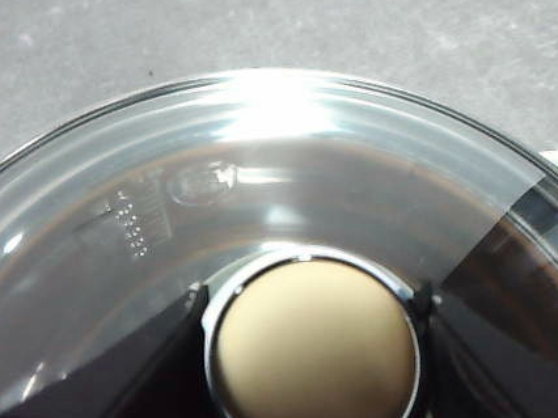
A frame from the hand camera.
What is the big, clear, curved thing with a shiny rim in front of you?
A glass lid

Work out how far the round knob @ 315,359 is from the spot at 349,294. Report lengths in cm. Leave out the unit.
1.4

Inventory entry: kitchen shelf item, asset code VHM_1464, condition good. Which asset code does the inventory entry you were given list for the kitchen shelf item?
The asset code listed is VHM_1464.

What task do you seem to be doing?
I seem to be gripping a lid by its knob, either to lift it or to put it down.

What distance separates the spot at 77,396 from the camera? Report lengths in cm. Leave out the unit.
8.7

Between the spot at 236,366 and the spot at 452,30, which is further from where the shot was taken?
spot at 452,30

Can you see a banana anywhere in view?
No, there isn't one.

Guess how far the round knob @ 315,359 is from the lens. Report lengths in cm. Leave out the unit.
11.0

